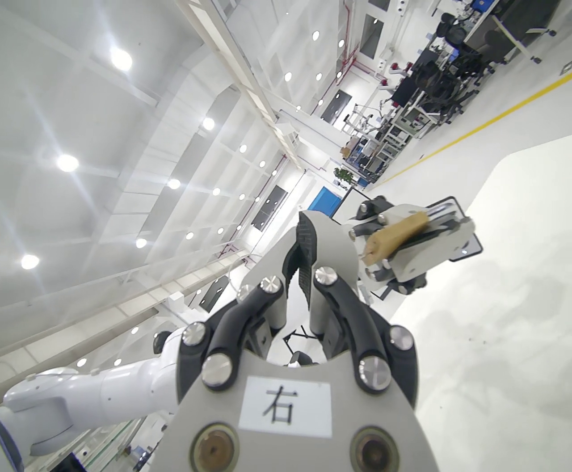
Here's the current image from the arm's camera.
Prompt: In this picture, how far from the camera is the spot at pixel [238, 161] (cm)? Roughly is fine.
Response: approximately 522 centimeters

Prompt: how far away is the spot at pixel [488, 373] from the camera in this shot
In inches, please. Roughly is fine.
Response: approximately 9 inches

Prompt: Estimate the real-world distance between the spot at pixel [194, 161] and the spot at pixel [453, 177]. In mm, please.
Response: approximately 4039 millimeters

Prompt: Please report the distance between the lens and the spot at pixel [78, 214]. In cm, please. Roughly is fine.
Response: approximately 282 centimeters

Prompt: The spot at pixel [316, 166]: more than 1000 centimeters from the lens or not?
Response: no

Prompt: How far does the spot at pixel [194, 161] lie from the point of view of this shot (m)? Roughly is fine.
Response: approximately 4.01 meters

